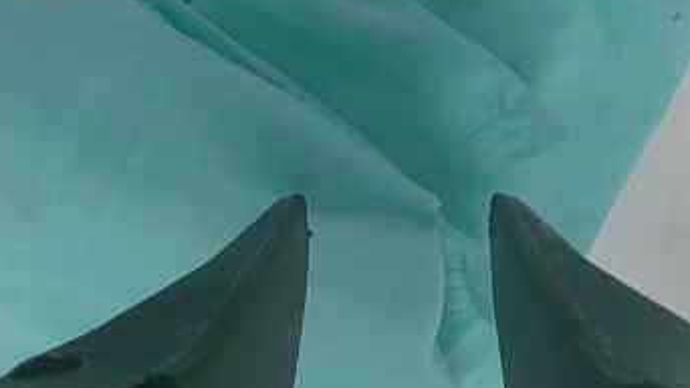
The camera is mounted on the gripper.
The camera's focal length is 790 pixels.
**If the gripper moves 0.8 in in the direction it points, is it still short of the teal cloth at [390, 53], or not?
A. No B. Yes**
B.

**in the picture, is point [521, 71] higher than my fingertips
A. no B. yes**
B.

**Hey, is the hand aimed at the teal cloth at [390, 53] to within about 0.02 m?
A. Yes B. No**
A.

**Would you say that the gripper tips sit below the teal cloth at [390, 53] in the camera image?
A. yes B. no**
A.

